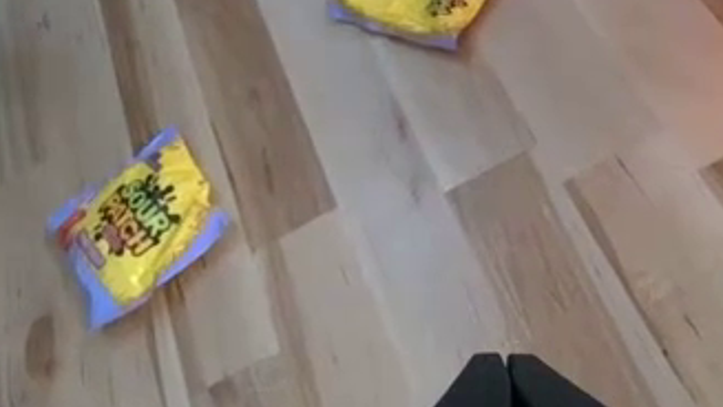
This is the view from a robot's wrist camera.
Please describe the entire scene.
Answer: Two yellow packets with purple edges rest on a light brown wooden surface, one on the left and the other cut off by the top edge of the image. The packet on the left bears the words "Sour Patch" in dark lettering. The black tips of a gripper are visible at the bottom, and the rest of the surface is clear.
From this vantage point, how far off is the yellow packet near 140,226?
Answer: 0.339 m
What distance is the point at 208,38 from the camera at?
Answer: 0.400 m
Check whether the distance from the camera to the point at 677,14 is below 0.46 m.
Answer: Yes
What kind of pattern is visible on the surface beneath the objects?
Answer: Wood grain in plank-like strips
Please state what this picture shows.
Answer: The picture shows yellow and purple candy packets lying on a wooden surface, with the dark tips of a gripper at the bottom edge.
